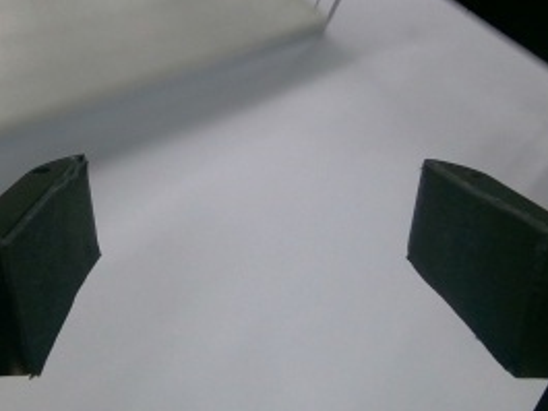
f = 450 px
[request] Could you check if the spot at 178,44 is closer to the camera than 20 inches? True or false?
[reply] True.
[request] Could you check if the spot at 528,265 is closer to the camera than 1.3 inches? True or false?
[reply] False.
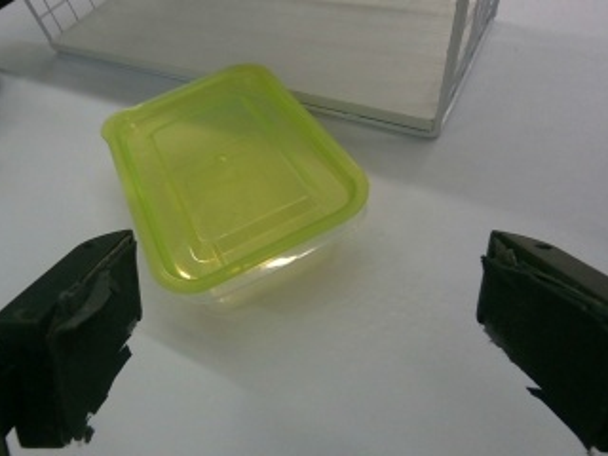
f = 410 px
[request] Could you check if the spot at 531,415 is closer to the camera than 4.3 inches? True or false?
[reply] False.
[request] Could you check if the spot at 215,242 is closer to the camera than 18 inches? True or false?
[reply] True.
